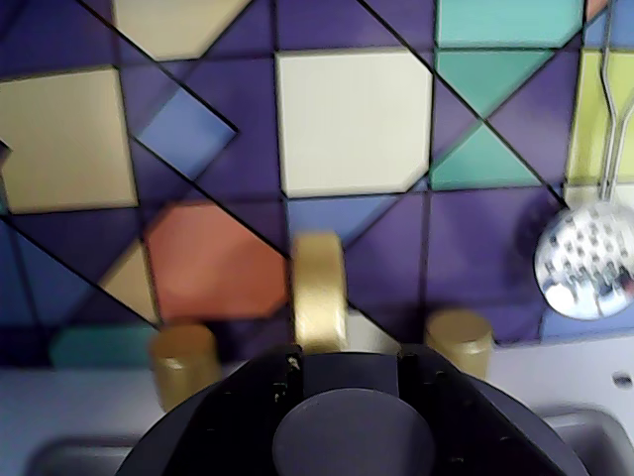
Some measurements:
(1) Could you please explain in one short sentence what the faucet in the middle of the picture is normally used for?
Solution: A faucet is normally used to control the flow of water into a sink.
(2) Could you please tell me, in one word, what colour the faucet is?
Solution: Gold
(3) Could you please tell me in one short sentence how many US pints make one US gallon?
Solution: There are eight US pints in one US gallon.
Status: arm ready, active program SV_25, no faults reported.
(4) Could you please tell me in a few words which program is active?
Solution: Program SV_25
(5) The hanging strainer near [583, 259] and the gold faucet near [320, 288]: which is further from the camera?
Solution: Farther: the hanging strainer
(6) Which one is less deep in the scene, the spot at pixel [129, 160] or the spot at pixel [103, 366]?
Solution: The closer one is the spot at pixel [129, 160].
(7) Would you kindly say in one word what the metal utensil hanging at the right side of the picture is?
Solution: Strainer
